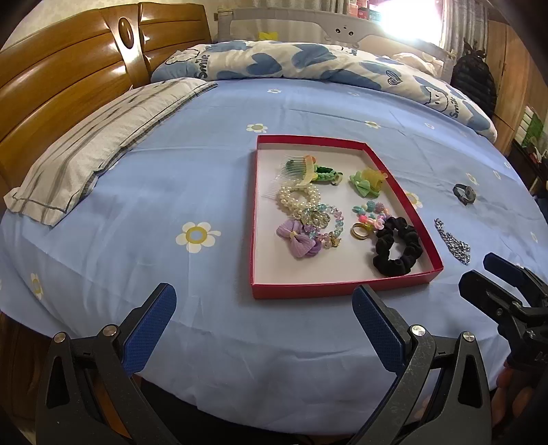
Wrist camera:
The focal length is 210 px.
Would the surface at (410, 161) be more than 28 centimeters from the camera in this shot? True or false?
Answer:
True.
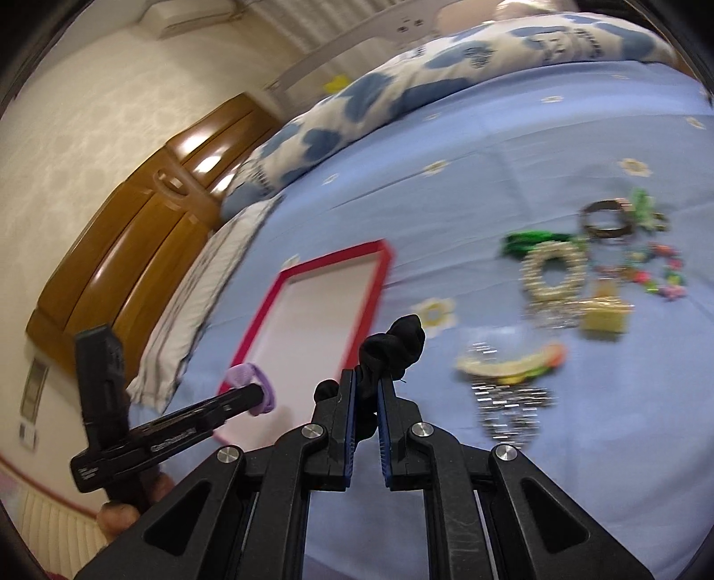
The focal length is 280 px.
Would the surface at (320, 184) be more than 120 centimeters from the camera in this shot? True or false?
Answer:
False.
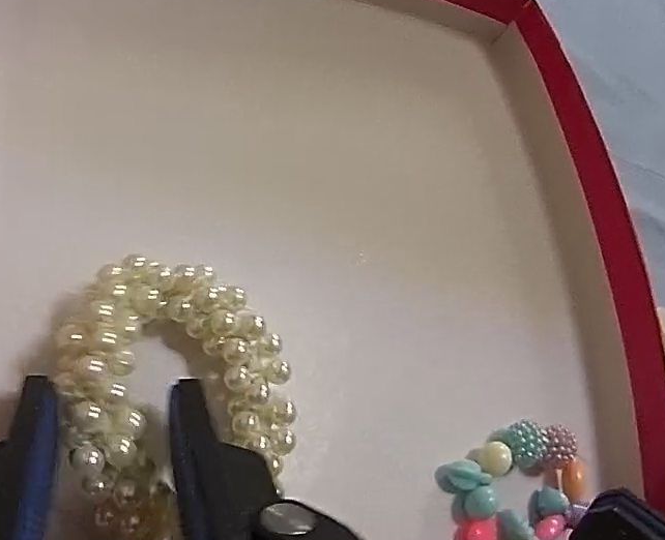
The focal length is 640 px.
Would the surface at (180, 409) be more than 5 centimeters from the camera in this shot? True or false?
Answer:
True.
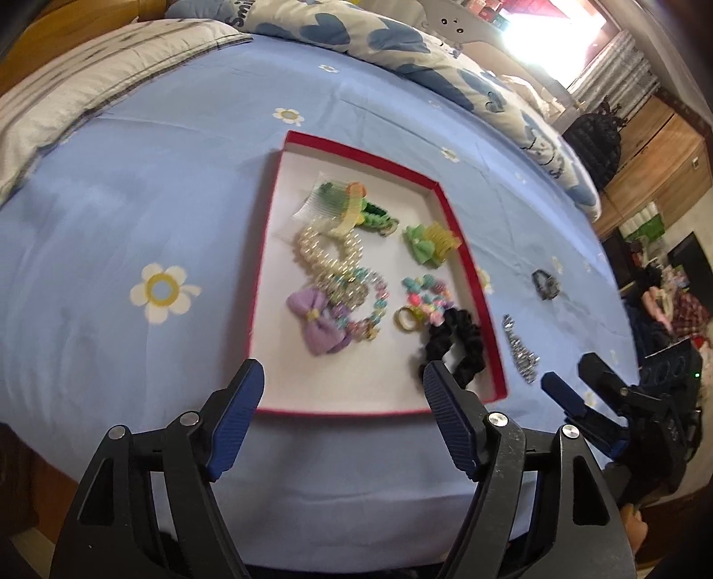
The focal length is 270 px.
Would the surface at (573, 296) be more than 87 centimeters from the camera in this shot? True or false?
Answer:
False.
